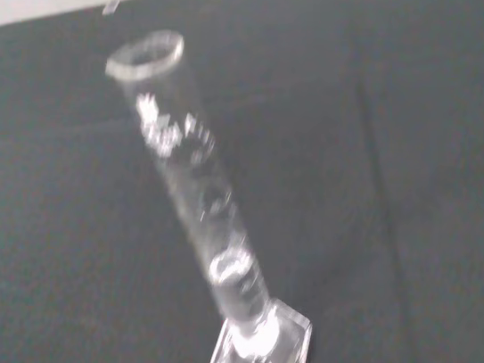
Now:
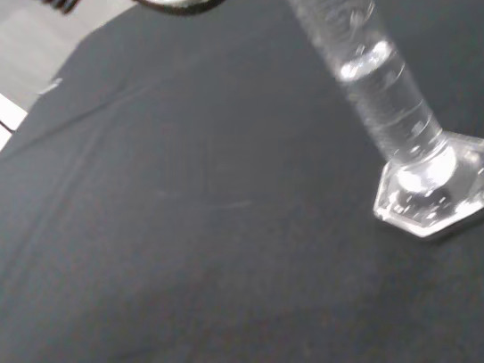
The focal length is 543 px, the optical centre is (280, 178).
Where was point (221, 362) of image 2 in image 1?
out of view
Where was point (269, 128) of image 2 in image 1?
[123, 244]
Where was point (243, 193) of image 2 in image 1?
[89, 310]
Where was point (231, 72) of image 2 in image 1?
[90, 163]
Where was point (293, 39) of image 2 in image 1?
hidden
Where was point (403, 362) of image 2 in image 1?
out of view
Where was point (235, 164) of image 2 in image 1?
[84, 274]
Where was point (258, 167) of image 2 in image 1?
[107, 284]
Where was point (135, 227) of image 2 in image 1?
out of view
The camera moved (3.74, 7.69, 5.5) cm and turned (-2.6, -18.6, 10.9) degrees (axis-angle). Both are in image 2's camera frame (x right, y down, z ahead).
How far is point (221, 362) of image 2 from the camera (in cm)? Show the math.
Match in image 1: out of view, so can't triangulate
Depth by eye: about 26.5 cm
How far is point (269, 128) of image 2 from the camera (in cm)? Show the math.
Match in image 1: (123, 244)
Lens distortion: small
With the camera's turn undone = (123, 244) rotated by (2.6, 18.6, -10.9) degrees = (315, 228)
Disparity in y = 228 - 128 = 100 px
Pixels from centre = 228 - 178 = 50 px
Depth = (focal length * move down - pixels from centre * move ahead) / disparity = (543 * 7.69 - 50 * 5.5) / 100 = (4175.67 - 275) / 100 = 3900.67 / 100 = 39.0 cm
